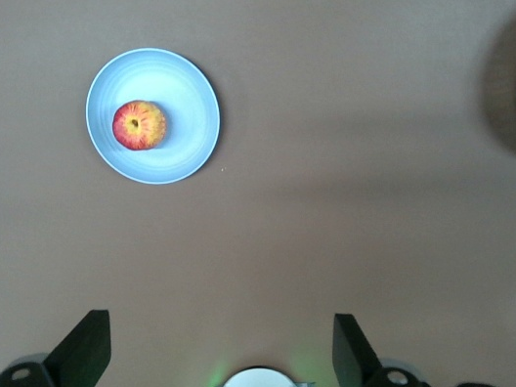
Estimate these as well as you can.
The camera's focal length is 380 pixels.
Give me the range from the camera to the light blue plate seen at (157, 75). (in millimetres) Its depth is about 561 mm.
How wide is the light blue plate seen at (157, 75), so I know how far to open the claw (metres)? Best guess: 0.20 m.
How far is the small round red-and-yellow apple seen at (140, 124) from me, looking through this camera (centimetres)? Close to 52 cm.
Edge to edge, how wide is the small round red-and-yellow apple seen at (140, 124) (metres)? Roughly 0.07 m.
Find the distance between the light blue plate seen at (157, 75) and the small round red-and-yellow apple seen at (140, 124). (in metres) Around 0.09 m.
